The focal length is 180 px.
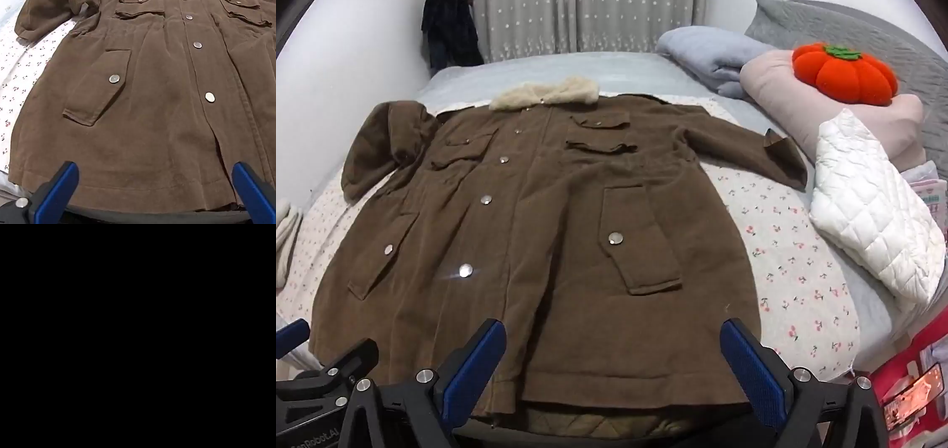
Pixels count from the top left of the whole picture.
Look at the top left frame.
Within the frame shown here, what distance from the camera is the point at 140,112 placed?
0.801 ft

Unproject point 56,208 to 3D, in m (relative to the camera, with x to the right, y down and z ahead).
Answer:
(-0.043, 0.048, 0.077)

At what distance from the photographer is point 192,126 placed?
0.219m

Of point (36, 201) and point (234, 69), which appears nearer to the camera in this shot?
point (36, 201)

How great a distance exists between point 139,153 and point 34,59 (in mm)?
370

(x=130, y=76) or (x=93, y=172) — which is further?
(x=130, y=76)

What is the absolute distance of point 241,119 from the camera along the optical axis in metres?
0.213

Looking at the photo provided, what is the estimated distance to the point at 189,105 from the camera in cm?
23.4

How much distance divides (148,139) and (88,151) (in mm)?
80

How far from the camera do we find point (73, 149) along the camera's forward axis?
23.1 centimetres

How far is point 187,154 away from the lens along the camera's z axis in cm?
20.1

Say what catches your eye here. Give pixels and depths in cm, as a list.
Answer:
- large brown coat (168, 90): 25.5 cm

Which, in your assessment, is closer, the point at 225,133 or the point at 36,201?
the point at 36,201

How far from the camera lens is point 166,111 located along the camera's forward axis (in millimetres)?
237

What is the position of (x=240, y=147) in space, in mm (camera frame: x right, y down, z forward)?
(121, 43, 192)

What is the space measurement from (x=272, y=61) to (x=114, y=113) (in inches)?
11.02

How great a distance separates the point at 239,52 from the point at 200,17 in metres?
0.125

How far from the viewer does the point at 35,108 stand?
0.891 ft
